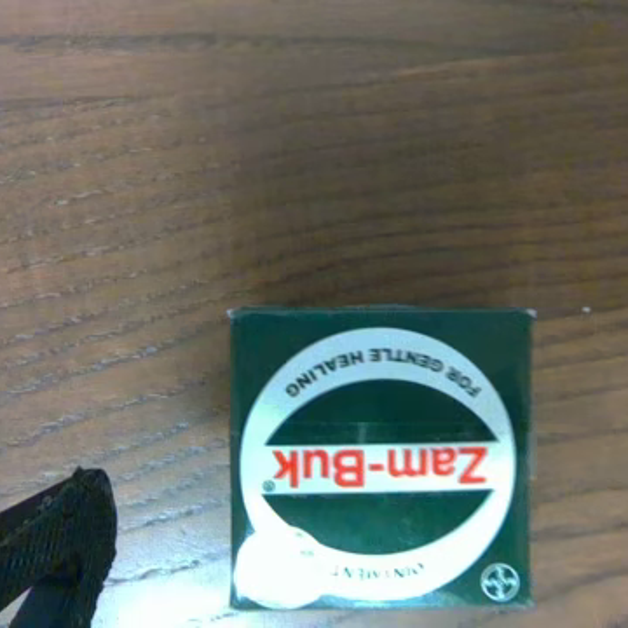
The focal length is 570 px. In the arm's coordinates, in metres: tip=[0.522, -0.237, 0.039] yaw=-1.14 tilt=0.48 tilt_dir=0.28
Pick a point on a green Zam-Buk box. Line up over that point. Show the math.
Green Zam-Buk box: at (381, 391)
Going straight down, the gripper lands at: (384, 490)
Gap right in the image: about -0.002 m
Gap up in the image: about 0.020 m
Image right, in the arm's axes = (cos(yaw), sin(yaw)) = (cos(-1.14), sin(-1.14)) = (0.418, -0.909)
Image up, in the arm's axes = (-sin(yaw), cos(yaw)) = (0.909, 0.418)
Move = gap right * image right + gap up * image up = -0.002 * (0.418, -0.909) + 0.020 * (0.909, 0.418) = (0.017, 0.010) m
New position = tip + move = (0.522, -0.237) + (0.017, 0.010) = (0.539, -0.227) m
Length of the move = sqrt(0.017^2 + 0.010^2) = 0.01972 m
Already lined up (within 0.02 m)? 0.01972 < 0.02, so yes
